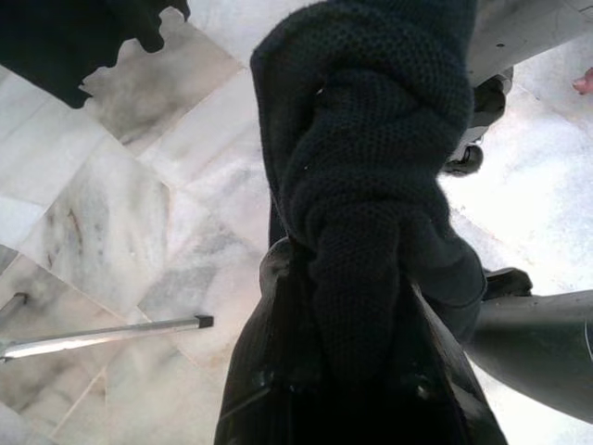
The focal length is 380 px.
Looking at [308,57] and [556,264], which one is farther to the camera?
[556,264]

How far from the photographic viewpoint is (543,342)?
25.1 centimetres

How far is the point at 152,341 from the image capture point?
83.3 centimetres

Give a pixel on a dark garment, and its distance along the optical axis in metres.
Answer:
(371, 185), 0.060 metres

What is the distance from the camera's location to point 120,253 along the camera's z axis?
861 millimetres

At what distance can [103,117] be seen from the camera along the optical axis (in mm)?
892

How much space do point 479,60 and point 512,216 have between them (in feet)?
1.78

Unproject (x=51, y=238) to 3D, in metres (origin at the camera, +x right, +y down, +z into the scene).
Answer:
(-0.598, 0.039, 0.895)

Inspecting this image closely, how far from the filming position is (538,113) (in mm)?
761

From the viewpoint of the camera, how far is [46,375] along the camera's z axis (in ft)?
2.86

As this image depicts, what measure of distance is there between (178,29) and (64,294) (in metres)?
0.68

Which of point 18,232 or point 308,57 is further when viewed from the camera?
point 18,232

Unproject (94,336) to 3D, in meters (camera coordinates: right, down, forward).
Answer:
(-0.363, 0.200, 0.660)

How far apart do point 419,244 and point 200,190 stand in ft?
2.65

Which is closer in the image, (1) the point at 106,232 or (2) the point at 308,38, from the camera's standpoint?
(2) the point at 308,38

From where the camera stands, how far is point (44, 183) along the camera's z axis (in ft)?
2.98

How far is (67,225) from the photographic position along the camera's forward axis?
890mm

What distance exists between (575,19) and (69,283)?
99.9 cm
